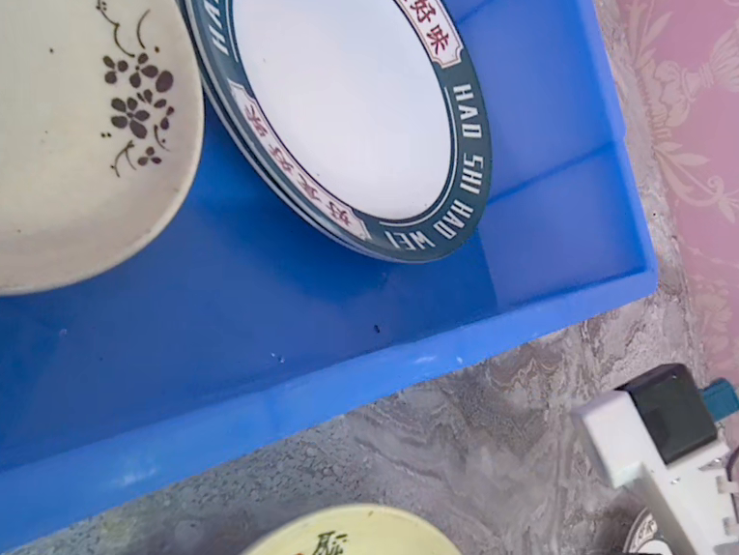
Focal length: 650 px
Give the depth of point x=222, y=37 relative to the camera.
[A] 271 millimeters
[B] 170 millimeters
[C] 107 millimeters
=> [A] 271 millimeters
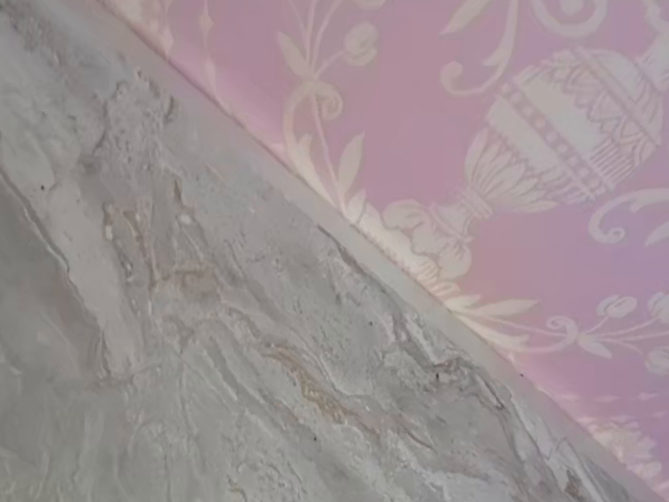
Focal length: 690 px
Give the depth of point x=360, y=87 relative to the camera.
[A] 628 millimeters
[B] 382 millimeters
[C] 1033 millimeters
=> [B] 382 millimeters
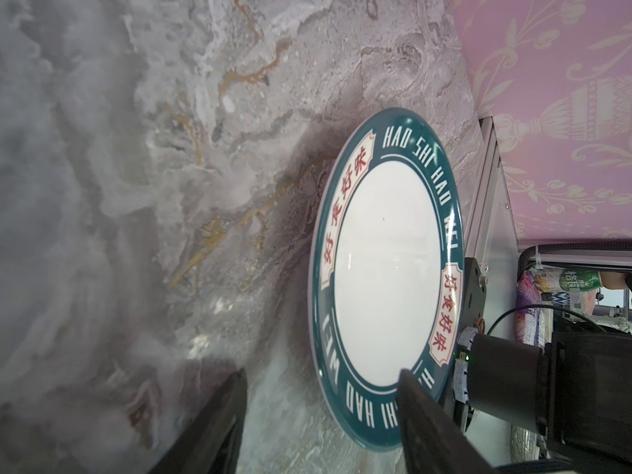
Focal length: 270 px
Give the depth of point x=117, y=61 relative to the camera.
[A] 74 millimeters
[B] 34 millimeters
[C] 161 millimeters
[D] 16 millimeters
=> [A] 74 millimeters
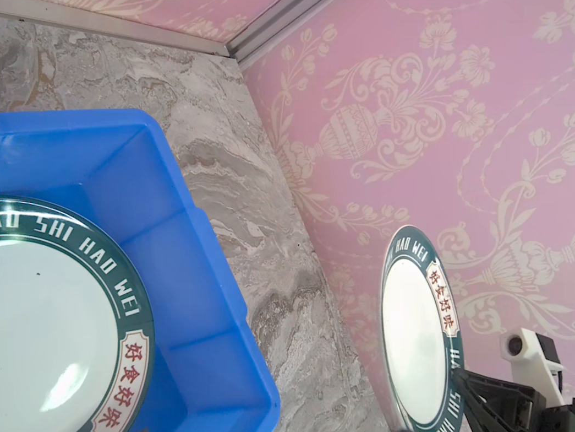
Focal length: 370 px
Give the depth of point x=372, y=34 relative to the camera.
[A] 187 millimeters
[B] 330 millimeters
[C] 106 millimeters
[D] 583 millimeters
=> [D] 583 millimeters
